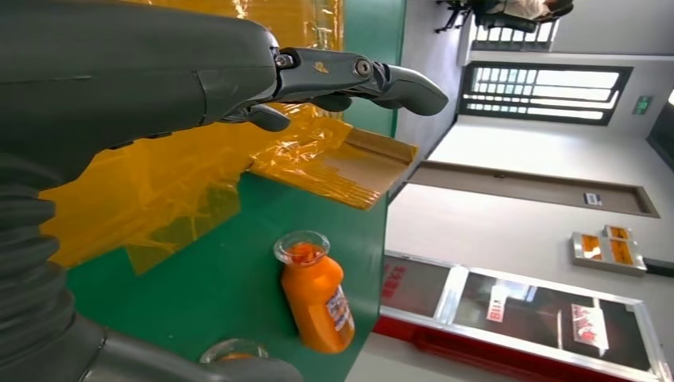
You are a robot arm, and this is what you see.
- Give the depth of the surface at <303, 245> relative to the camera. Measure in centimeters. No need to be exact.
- approx. 54 centimeters
